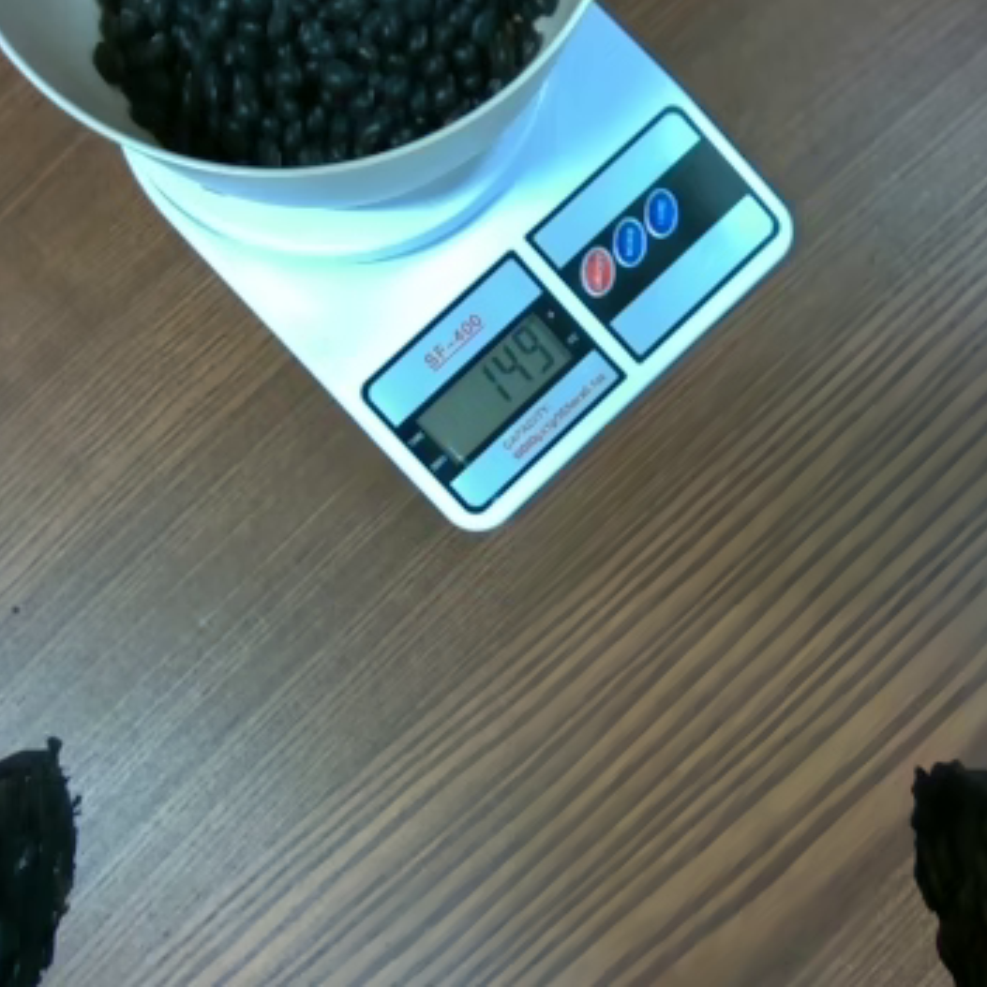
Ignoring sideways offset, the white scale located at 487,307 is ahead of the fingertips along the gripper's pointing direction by 21.7cm.
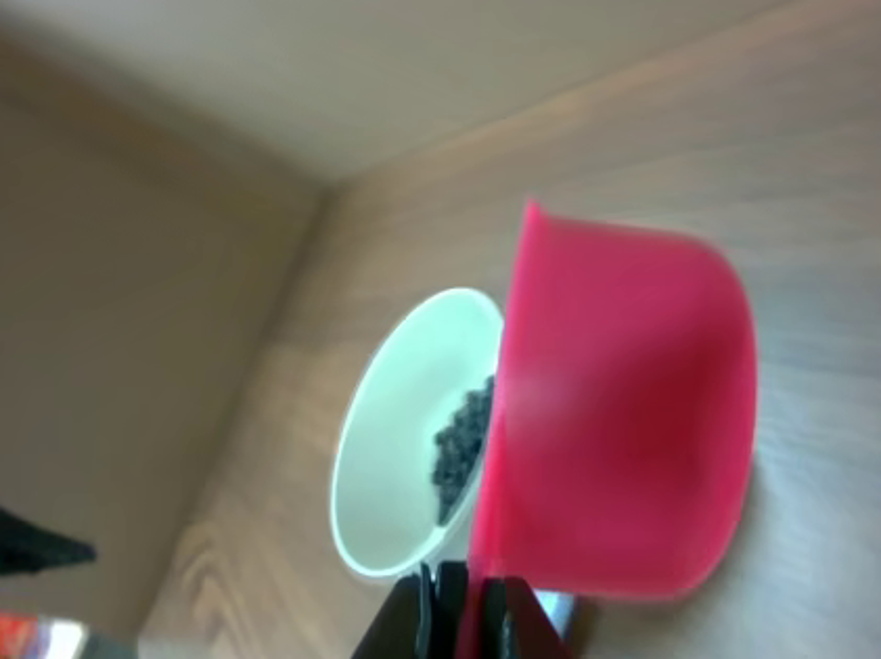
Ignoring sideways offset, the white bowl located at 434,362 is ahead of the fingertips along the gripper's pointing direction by 33.6cm.
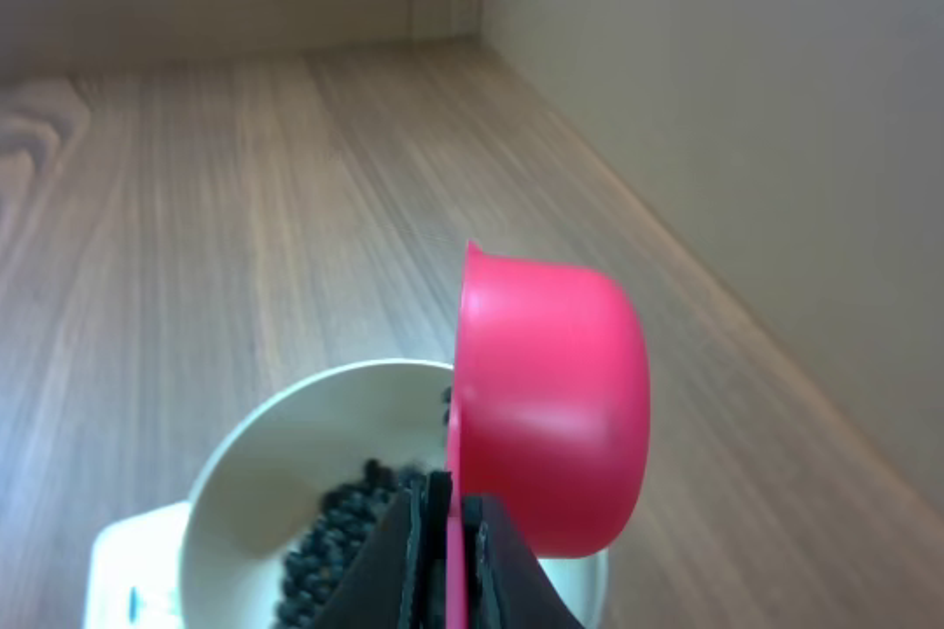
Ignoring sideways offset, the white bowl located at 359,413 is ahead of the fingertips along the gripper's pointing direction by 17.5cm.
